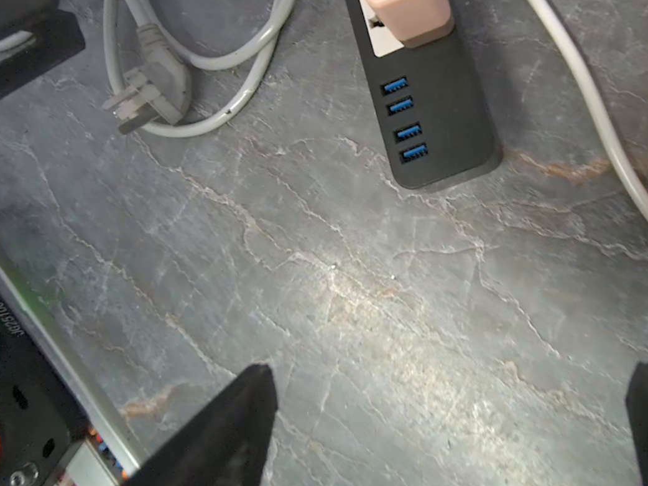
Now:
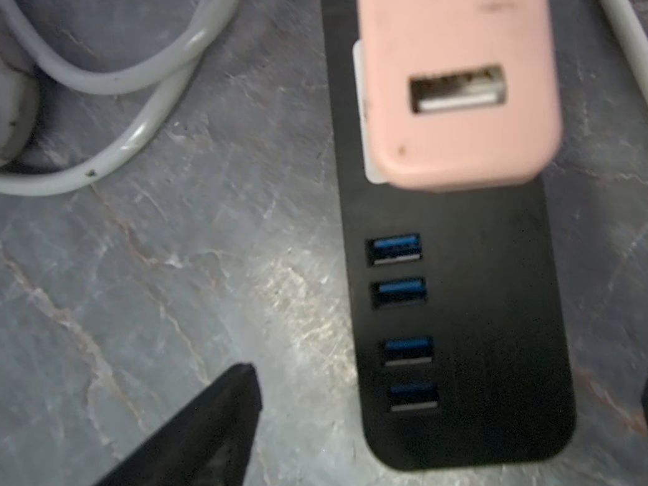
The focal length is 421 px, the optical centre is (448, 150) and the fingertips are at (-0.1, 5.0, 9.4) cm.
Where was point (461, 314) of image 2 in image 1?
[431, 107]
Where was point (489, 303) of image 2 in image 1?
[443, 97]
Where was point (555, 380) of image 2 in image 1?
[481, 118]
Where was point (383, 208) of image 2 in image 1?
[386, 69]
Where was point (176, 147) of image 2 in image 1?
[272, 89]
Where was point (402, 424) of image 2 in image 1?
[411, 167]
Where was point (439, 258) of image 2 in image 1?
[416, 83]
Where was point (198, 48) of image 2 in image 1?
[277, 28]
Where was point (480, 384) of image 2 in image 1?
[445, 137]
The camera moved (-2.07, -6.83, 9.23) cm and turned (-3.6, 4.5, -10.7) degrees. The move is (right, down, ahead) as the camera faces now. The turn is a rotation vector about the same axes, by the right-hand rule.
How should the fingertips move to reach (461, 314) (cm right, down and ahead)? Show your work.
Same point in image 1: (431, 107)
Lens distortion: small
Corrected for the turn = (431, 107) rotated by (3.6, -4.5, 10.7) degrees = (409, 74)
Disparity in y = 74 - 314 = -240 px
Pixels from centre = 74 - 150 = -76 px
Depth = (focal length × move down - pixels from centre × move ahead) / disparity = (421 × (-6.83) - (-76) × 9.23) / (-240) = (-2875.43 - (-701.48)) / (-240) = -2173.95 / (-240) = 9.1 cm
Right of the camera ≈ 0.3 cm
Down from the camera ≈ 3.3 cm
From the fingertips = (right, down, depth) - fingertips = (0.3, 3.3, 9.1) - (-0.1, 5.0, 9.4) = (0.4, -1.7, -0.3) cm
Would the fingertips close on that exact spot? maybe
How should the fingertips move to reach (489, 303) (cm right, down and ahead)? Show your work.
Same point in image 1: (443, 97)
Lens distortion: small
Corrected for the turn = (443, 97) rotated by (3.6, -4.5, 10.7) degrees = (422, 67)
Disparity in y = 67 - 303 = -236 px
Pixels from centre = 67 - 150 = -83 px
Depth = (focal length × move down - pixels from centre × move ahead) / disparity = (421 × (-6.83) - (-83) × 9.23) / (-236) = (-2875.43 - (-766.09)) / (-236) = -2109.34 / (-236) = 8.9 cm
Right of the camera ≈ 0.9 cm
Down from the camera ≈ 3.1 cm
From the fingertips = (right, down, depth) - fingertips = (0.9, 3.1, 8.9) - (-0.1, 5.0, 9.4) = (1.0, -1.9, -0.5) cm
Would the fingertips close on that exact spot? no
